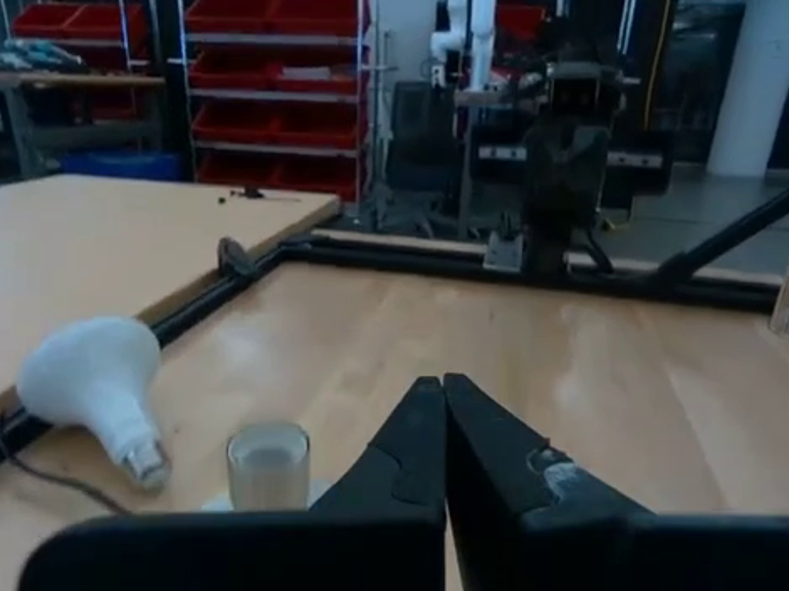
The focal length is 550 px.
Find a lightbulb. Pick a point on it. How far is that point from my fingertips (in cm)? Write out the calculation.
Where the fingertips would meet: pixel (444, 401), depth ≈ 11.0 cm
Lightbulb: pixel (89, 370), depth ≈ 35.6 cm
Forward = object depth - fingertip depth = 35.6 - 11.0 = 24.6 cm
Right of the fingertips ≈ -21.0 cm
Down from the fingertips ≈ 2.3 cm
Total distance = √(forward² + right² + down²) = √(24.6² + (-21.0)² + 2.3²) = 32.4 cm
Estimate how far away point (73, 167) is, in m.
3.117
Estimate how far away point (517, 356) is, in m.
0.532
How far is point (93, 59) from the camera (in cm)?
406.2
